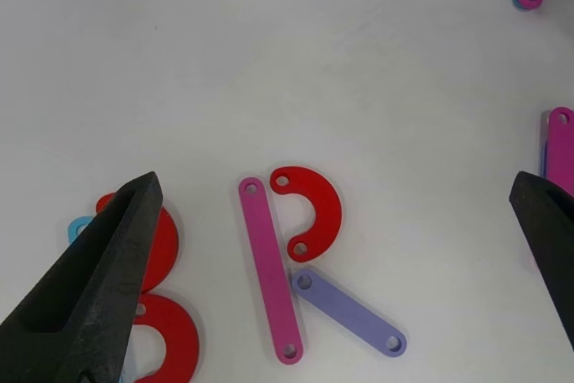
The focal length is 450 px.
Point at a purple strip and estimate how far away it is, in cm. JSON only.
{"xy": [348, 312], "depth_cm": 30.2}
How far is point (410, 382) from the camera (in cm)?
29.6
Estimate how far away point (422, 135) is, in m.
0.345
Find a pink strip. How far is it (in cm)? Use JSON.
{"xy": [269, 270], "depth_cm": 30.6}
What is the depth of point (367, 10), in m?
0.374
